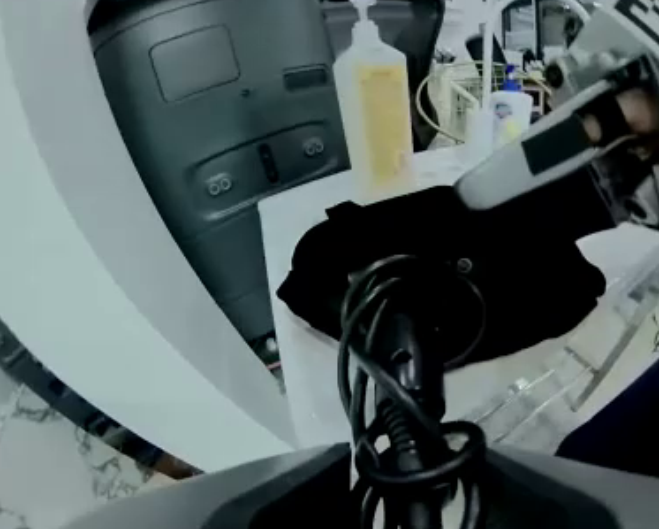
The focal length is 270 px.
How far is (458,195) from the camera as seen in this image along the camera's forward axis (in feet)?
0.450

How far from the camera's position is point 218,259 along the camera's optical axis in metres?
0.640

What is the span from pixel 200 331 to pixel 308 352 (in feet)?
1.244

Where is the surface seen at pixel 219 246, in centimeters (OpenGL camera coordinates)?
(-25.2, 4.4, -63.2)

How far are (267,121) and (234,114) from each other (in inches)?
2.84

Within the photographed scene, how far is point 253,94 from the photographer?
0.547 meters

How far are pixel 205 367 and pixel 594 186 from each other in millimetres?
551

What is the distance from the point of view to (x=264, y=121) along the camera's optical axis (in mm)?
578

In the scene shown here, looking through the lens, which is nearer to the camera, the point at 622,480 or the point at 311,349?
the point at 622,480

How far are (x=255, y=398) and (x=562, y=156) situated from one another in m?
0.654

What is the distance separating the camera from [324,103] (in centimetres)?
62.3

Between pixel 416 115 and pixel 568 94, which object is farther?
pixel 416 115

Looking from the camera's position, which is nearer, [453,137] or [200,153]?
[200,153]

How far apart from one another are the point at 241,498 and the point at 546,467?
78 mm

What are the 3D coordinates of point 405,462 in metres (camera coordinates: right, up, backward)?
(0.022, -0.067, -0.072)

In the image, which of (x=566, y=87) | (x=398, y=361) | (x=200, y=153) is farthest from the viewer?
(x=200, y=153)

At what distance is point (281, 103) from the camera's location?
0.579m

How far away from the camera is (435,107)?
3.241 feet

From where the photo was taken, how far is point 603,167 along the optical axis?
0.372 feet

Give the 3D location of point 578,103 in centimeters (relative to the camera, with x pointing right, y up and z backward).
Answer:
(11.1, 8.6, -8.6)

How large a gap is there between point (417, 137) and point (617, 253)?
0.940m

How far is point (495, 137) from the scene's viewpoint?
18.00 inches

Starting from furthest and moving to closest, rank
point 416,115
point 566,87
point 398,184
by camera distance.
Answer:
point 416,115
point 398,184
point 566,87
